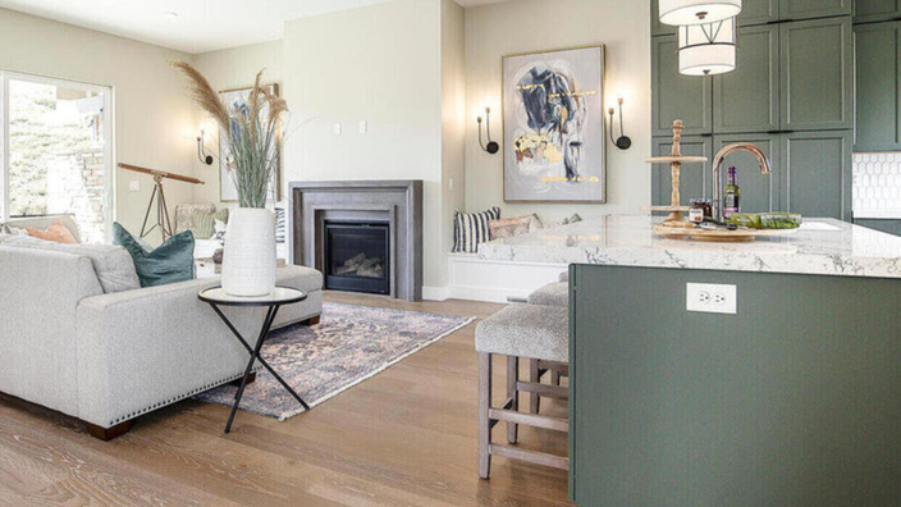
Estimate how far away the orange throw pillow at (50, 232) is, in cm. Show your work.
Opposite edges: (24, 229), (76, 239)
Physical size ≈ 40.7 cm
Size in pixels = √((76 − 24)² + (239 − 229)²) = 53 px
Focal length ≈ 590 px
Distance from the camera = focal length × physical size ÷ size in pixels = 590 × 40.7 ÷ 53 = 453.1 cm
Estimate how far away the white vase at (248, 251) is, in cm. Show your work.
Opposite edges: (252, 207), (247, 296)
Physical size ≈ 39.2 cm
Size in pixels = √((252 − 247)² + (296 − 207)²) = 89 px
Distance from the camera = focal length × physical size ÷ size in pixels = 590 × 39.2 ÷ 89 = 259.9 cm
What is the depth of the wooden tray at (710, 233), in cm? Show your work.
Opposite edges: (653, 228), (754, 238)
Physical size ≈ 31.7 cm
Size in pixels = √((754 − 653)² + (238 − 228)²) = 101 px
Distance from the camera = focal length × physical size ÷ size in pixels = 590 × 31.7 ÷ 101 = 185.2 cm
